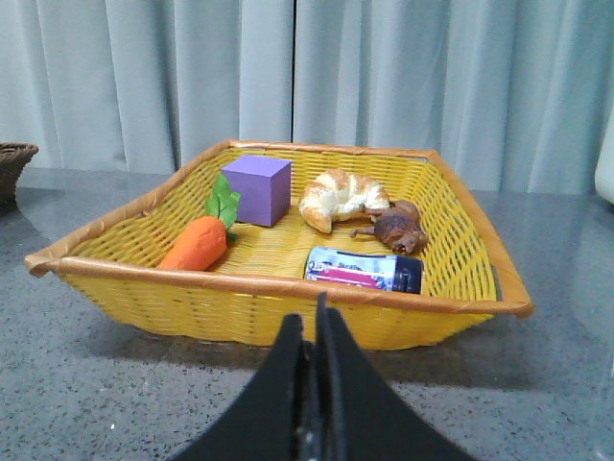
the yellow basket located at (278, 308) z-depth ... 27 centimeters.
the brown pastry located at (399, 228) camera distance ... 46 centimeters.
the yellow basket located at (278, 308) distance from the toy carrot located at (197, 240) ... 15 centimeters.
